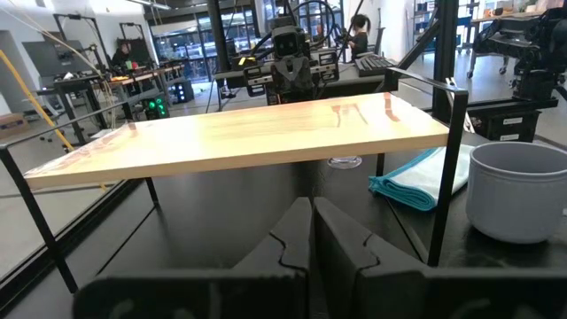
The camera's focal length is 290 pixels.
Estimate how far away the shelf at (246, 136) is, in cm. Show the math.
Real size ≈ 39.8 cm
Edge pixels: (59, 157), (431, 117)
Size in the image = √((431 - 59)² + (157 - 117)²) = 374 px
Distance from the camera = focal length · real size / size in the image = 290 · 39.8 / 374 = 30.9 cm
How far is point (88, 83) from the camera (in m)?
3.939
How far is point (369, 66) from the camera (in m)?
1.138
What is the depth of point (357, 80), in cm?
106.9
